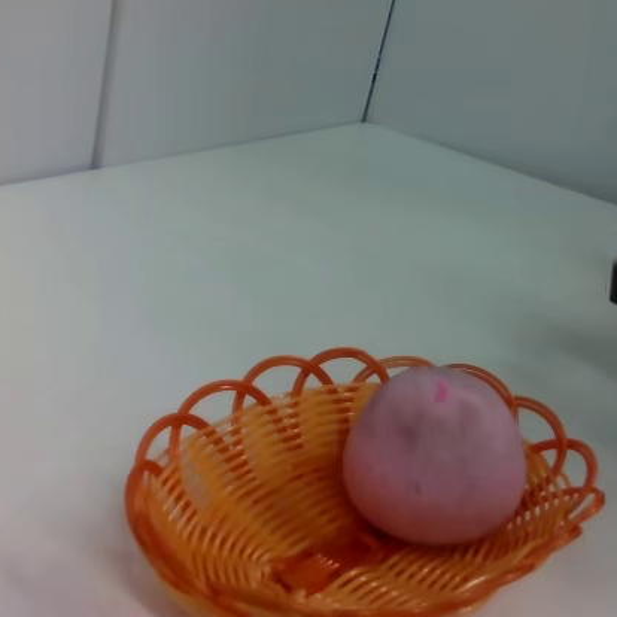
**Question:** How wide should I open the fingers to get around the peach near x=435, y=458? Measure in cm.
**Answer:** 6.1cm

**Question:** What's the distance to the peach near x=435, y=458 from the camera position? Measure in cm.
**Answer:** 29.3cm

